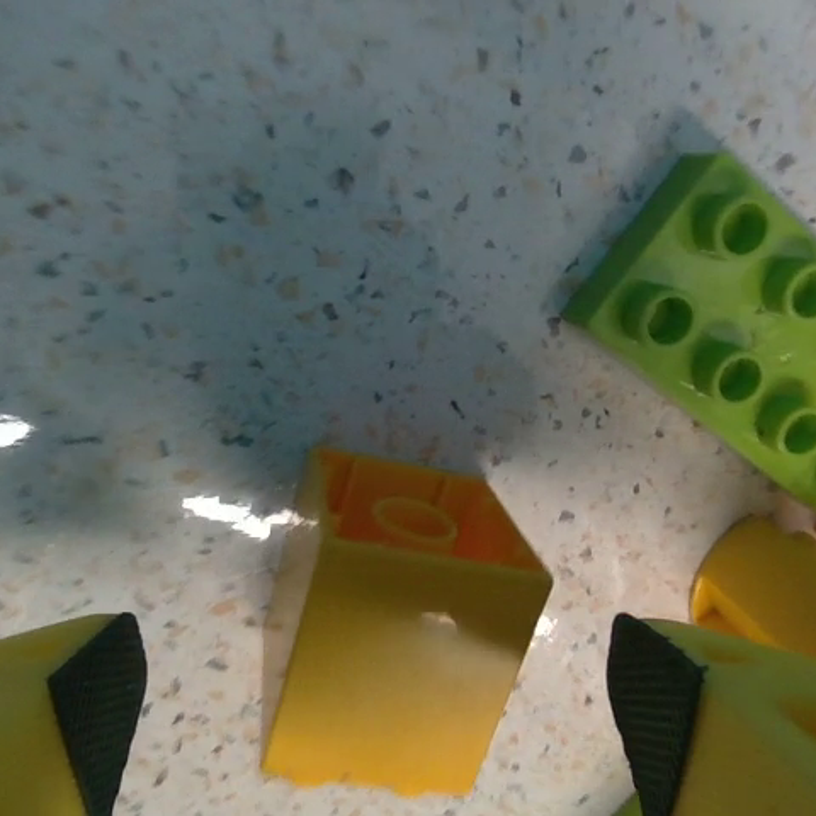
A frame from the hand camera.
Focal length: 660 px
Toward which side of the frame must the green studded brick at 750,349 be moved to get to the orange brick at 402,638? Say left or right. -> left
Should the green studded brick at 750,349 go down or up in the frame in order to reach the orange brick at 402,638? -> down
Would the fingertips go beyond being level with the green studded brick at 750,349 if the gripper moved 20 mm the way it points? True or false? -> False.
